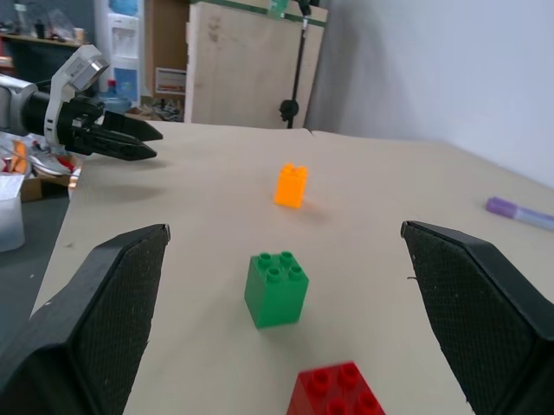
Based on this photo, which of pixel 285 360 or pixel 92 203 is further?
pixel 92 203

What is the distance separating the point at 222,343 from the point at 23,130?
0.349 metres

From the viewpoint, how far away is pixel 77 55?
14.74 inches

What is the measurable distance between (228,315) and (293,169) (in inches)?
8.46

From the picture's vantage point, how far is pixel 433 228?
0.295 ft

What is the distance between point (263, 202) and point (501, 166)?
2.214 feet

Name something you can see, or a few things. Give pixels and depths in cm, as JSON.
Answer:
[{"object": "red cube", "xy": [337, 391], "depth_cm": 15.6}]

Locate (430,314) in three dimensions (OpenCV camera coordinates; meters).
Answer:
(0.042, 0.028, 0.088)

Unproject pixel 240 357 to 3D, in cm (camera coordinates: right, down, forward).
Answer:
(-1.9, 9.4, 21.0)

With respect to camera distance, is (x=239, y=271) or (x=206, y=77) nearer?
(x=239, y=271)

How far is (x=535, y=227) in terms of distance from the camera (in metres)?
0.484

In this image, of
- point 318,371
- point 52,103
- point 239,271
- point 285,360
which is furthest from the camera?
point 52,103

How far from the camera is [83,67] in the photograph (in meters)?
0.375

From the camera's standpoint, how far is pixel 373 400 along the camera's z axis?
0.151 metres

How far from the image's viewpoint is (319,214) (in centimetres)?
40.4

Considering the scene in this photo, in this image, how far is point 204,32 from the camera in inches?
43.69

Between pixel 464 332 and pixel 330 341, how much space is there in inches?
6.85

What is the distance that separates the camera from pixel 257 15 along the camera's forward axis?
115.9cm
